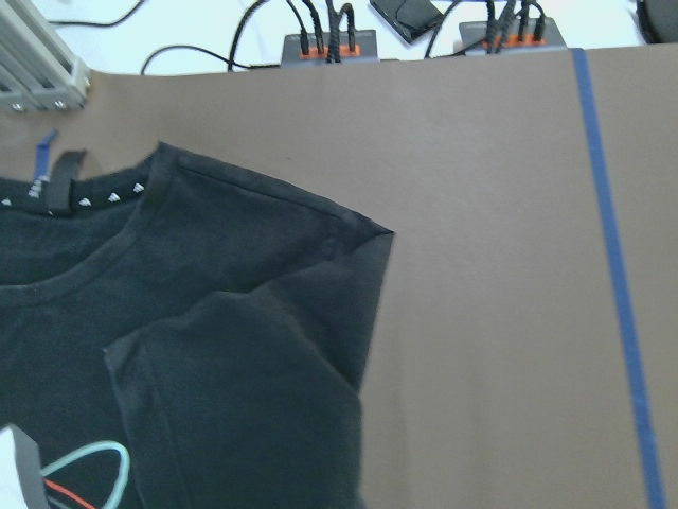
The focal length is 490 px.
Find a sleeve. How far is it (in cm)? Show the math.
Position in the image: (236, 389)
Edges: (108, 370), (363, 370)
Size in the image = 363 - 108 = 255 px
Physical size ≈ 16.4 cm
Distance from the camera = focal length × physical size / size in the image = 490 × 16.4 / 255 = 31.5 cm
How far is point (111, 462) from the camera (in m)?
0.297
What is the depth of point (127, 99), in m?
0.377
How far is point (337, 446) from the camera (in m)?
0.290
